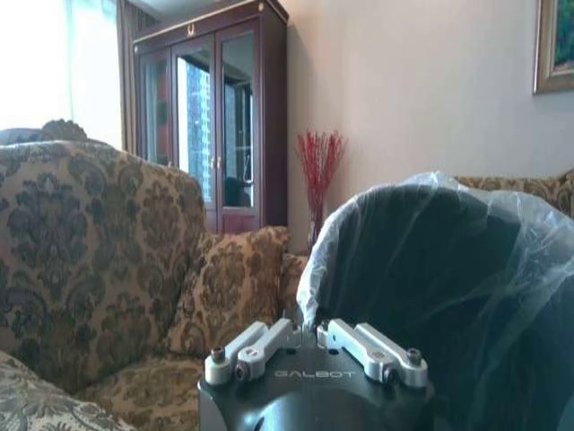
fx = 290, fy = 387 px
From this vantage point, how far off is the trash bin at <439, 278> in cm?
25.0 centimetres.

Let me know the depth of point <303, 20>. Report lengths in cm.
259.3 centimetres.

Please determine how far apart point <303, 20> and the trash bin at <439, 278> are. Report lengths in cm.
270.3 centimetres.

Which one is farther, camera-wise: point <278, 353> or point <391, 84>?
Point <391, 84>.

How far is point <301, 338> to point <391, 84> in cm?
242.2 centimetres.

